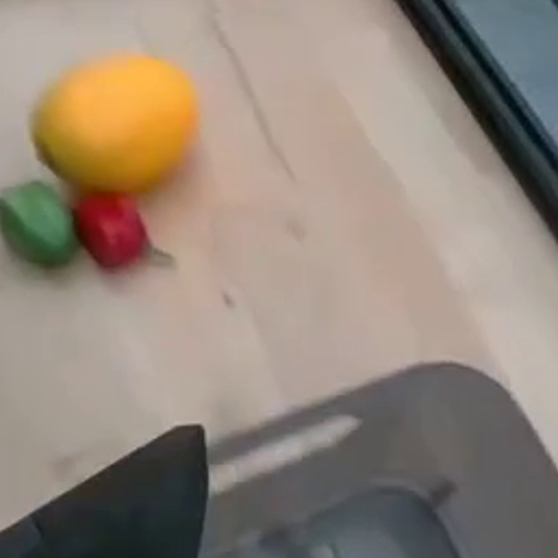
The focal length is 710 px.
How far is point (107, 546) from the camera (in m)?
0.069
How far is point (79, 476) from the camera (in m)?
0.265
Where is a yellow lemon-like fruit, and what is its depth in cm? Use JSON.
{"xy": [116, 109], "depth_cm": 29.8}
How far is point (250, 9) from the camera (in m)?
0.422
